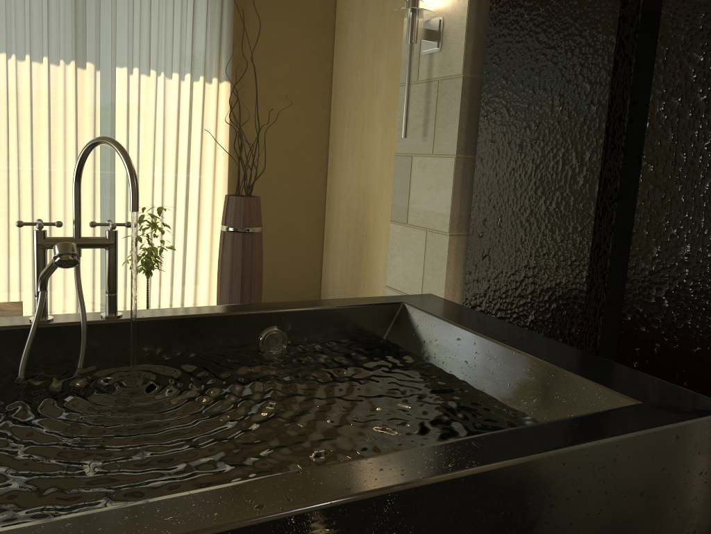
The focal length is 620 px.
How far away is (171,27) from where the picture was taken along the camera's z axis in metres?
3.55

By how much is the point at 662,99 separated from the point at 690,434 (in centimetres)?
93

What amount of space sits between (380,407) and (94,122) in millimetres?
2780

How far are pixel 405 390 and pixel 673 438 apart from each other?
0.61 metres

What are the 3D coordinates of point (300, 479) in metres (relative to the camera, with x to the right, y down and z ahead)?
(-0.08, 0.30, 0.85)

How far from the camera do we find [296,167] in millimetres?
4101

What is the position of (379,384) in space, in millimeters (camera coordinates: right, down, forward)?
(60, 319, 1554)

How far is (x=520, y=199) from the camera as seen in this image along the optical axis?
7.02 feet

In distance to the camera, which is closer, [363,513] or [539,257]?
[363,513]

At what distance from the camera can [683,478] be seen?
1.17 metres

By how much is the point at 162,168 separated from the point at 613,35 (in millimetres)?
2678

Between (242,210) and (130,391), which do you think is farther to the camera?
(242,210)

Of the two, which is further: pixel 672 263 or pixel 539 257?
pixel 539 257

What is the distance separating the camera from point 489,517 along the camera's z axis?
94 centimetres

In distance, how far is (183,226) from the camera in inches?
149

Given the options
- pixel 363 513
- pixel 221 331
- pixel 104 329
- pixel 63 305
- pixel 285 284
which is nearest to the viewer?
pixel 363 513

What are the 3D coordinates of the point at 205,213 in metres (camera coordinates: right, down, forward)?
(-0.93, -0.27, 3.82)

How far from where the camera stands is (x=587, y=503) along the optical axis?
3.42ft

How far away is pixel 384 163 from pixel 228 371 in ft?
7.21

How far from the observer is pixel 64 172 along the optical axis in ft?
11.2

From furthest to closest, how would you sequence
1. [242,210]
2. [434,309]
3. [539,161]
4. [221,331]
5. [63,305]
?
[63,305] → [242,210] → [539,161] → [434,309] → [221,331]

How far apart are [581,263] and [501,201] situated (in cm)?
42

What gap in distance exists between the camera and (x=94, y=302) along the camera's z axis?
360 centimetres
